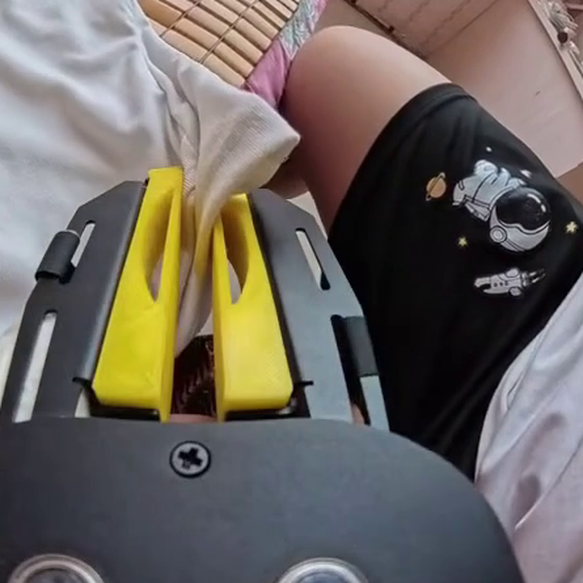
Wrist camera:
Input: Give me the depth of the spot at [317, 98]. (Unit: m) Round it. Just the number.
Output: 0.30
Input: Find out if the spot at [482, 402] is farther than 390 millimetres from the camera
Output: no
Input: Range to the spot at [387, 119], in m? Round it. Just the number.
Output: 0.26
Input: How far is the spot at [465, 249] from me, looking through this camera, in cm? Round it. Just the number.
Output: 23
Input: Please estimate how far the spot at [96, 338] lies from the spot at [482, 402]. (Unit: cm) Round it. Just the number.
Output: 21
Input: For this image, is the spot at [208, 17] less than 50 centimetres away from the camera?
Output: yes
